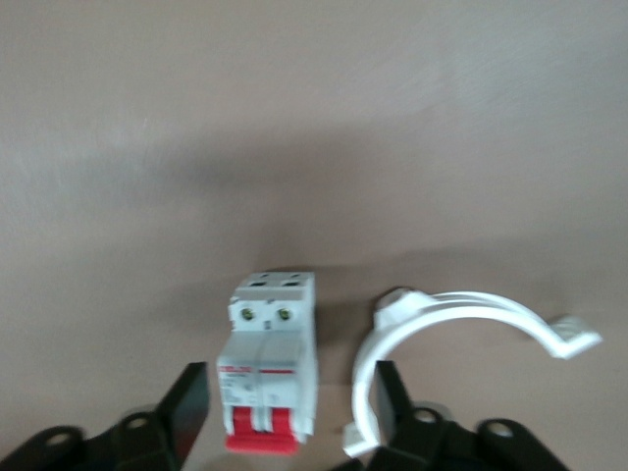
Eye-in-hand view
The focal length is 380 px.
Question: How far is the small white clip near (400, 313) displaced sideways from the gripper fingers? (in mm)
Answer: 56 mm right

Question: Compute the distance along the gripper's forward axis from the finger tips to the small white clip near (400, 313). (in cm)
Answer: about 4.0 cm

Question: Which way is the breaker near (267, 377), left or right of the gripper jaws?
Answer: left

